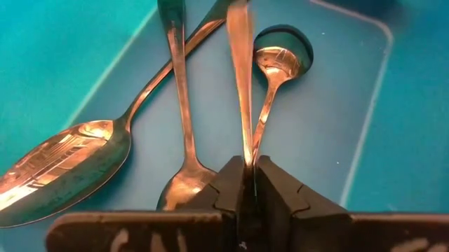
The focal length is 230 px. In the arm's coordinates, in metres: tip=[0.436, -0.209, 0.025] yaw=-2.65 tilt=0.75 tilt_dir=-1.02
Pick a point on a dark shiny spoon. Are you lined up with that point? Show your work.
Dark shiny spoon: at (240, 77)
Spot straight below the gripper: (247, 174)
Gap right in the image ~ -0.003 m
Gap up in the image ~ 0.056 m
Image right, in the arm's axes = (cos(yaw), sin(yaw)) = (cos(-2.65), sin(-2.65)) = (-0.882, -0.472)
Image up, in the arm's axes = (-sin(yaw), cos(yaw)) = (0.472, -0.882)
Move = gap right * image right + gap up * image up = -0.003 * (-0.882, -0.472) + 0.056 * (0.472, -0.882) = (0.029, -0.048) m
Goal = tip + move = (0.436, -0.209) + (0.029, -0.048) = (0.465, -0.257) m
Distance to move = sqrt(0.029**2 + (-0.048)**2) = 0.056 m
Lined up (within 0.02 m)? 0.056 >= 0.02, so no
